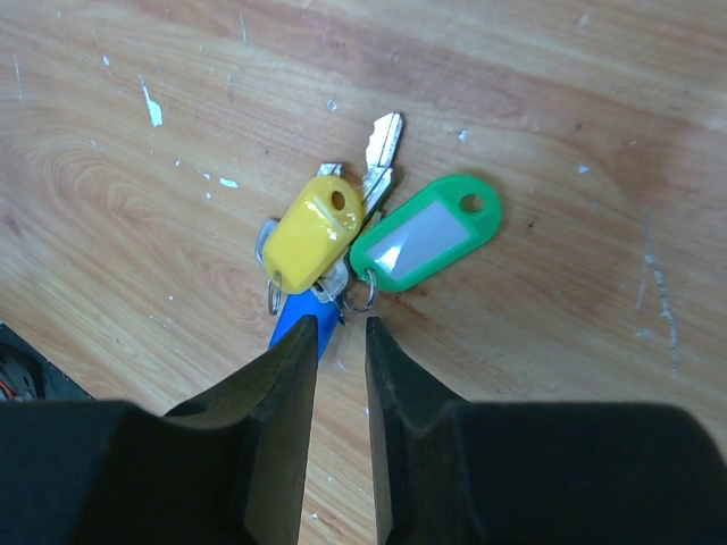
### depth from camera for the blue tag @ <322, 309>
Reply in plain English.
In this image, the depth of the blue tag @ <322, 309> is roughly 0.151 metres.

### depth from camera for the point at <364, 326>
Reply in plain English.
In this image, the depth of the point at <364, 326> is roughly 0.154 metres.

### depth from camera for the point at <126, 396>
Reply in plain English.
In this image, the depth of the point at <126, 396> is roughly 0.282 metres.

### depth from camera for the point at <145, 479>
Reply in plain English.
In this image, the depth of the point at <145, 479> is roughly 0.039 metres.

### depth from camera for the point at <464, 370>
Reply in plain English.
In this image, the depth of the point at <464, 370> is roughly 0.140 metres.

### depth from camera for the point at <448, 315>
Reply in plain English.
In this image, the depth of the point at <448, 315> is roughly 0.135 metres.

